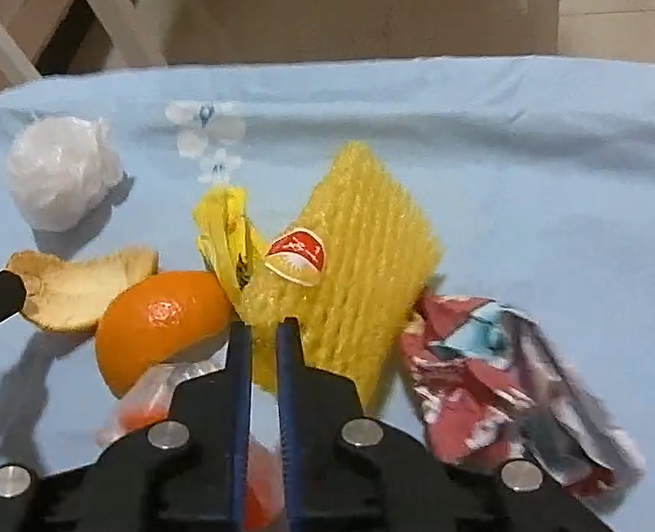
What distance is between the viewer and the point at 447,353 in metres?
0.152

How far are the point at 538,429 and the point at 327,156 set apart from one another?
0.149 metres

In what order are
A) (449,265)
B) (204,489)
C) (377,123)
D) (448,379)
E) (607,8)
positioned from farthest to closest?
1. (607,8)
2. (377,123)
3. (449,265)
4. (448,379)
5. (204,489)

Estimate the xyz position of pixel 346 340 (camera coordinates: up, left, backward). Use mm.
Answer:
(-21, -6, -144)

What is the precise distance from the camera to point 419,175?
0.695 ft

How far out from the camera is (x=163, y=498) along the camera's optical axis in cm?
7.0

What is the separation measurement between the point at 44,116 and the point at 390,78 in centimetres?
22.9

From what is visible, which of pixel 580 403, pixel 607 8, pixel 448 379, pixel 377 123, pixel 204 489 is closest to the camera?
pixel 204 489

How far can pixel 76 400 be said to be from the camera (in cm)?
19.9

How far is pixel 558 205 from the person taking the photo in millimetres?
188

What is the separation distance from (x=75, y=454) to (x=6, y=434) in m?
0.045

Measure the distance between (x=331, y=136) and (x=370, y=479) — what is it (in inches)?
7.05

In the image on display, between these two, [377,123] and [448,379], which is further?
[377,123]

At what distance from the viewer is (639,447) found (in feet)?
0.451

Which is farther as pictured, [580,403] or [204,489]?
[580,403]

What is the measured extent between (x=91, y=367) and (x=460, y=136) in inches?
7.45

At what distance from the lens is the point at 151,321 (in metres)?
0.182

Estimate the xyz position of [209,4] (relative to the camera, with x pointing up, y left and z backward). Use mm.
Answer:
(717, 315, -1250)

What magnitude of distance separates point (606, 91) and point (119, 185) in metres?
0.246

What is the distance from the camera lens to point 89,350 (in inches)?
8.29

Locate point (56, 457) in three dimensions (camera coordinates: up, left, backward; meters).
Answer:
(-0.086, 0.112, -0.187)

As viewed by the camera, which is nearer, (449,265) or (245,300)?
(245,300)

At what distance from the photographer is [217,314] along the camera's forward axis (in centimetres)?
19.1
